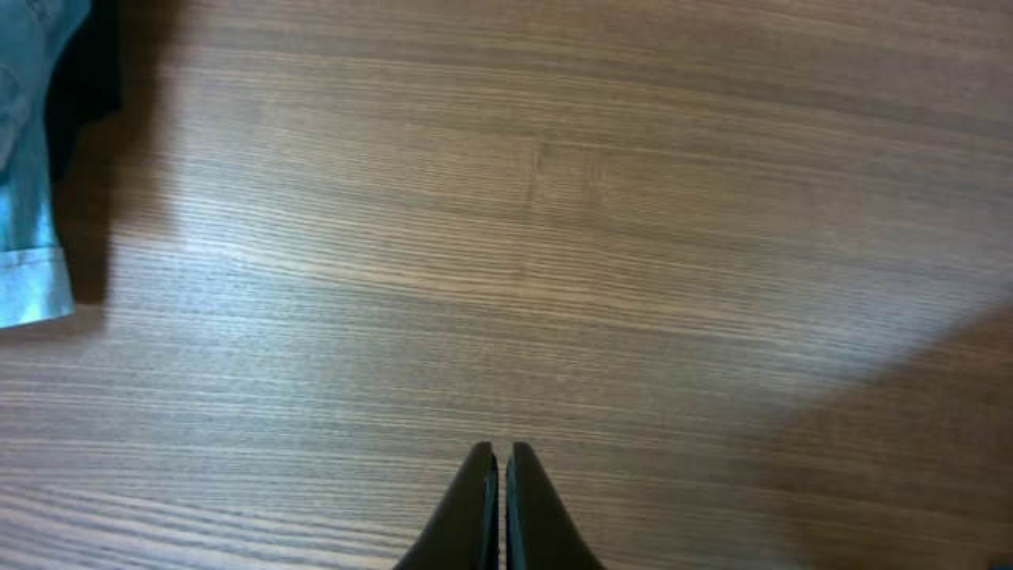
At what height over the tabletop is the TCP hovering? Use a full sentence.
The tool tip's height over the tabletop is 7.1 inches.
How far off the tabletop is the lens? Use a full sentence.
The camera is 11.1 inches above the tabletop.
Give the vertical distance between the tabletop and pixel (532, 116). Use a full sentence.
Relative to the tabletop, the height of pixel (532, 116) is 0.0 inches.
